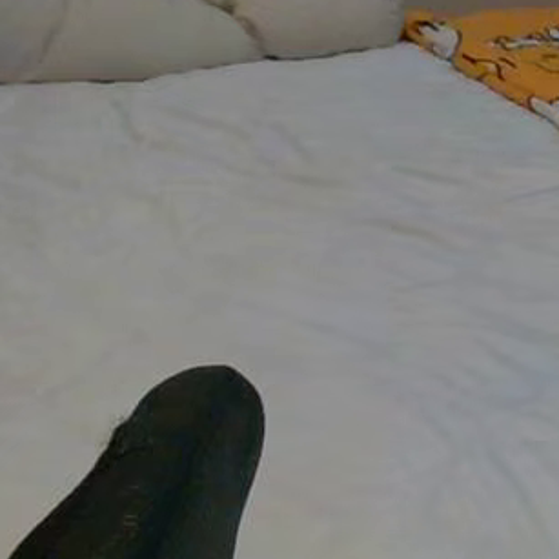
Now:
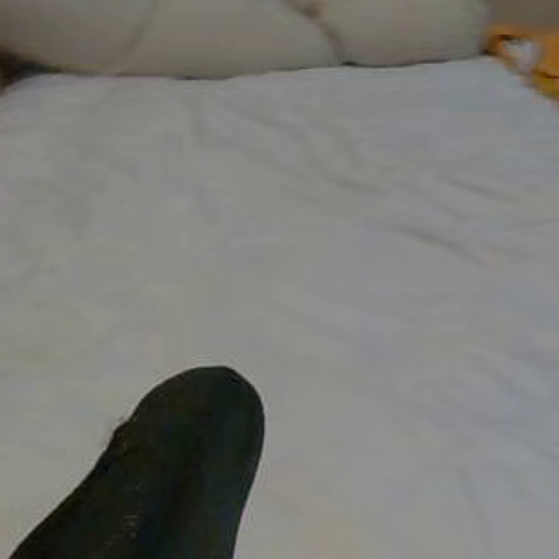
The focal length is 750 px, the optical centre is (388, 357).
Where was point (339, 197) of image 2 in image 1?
[297, 193]
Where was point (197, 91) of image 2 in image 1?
[121, 95]
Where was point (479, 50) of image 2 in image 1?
[398, 36]
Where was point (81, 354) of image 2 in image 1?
[75, 376]
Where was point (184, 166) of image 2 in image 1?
[129, 173]
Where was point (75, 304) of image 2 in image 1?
[54, 326]
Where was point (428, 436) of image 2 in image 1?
[449, 420]
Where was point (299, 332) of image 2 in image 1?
[295, 332]
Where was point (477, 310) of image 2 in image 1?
[462, 294]
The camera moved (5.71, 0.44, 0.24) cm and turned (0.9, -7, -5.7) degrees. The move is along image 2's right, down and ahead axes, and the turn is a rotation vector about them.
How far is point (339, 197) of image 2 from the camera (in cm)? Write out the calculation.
In image 1: (297, 193)
Lens distortion: small
Without the rotation = (297, 193) rotated by (-0.9, 7, 5.7) degrees = (405, 203)
Shift in x = 405 − 339 = 66 px
Pixels from centre = 405 − 388 = 17 px
Depth = (focal length × move right − pixels from centre × move ahead) / shift = (750 × 5.71 − 17 × 0.24) / 66 = (4282.5 − 4.08) / 66 = 4278.42 / 66 = 64.8 cm
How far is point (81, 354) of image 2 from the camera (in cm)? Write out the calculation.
In image 1: (75, 376)
Lens distortion: small
Without the rotation = (75, 376) rotated by (-0.9, 7, 5.7) degrees = (177, 361)
Shift in x = 177 − 81 = 96 px
Pixels from centre = 177 − 388 = -211 px
Depth = (focal length × move right − pixels from centre × move ahead) / shift = (750 × 5.71 − (-211) × 0.24) / 96 = (4282.5 − (-50.64)) / 96 = 4333.14 / 96 = 45.1 cm
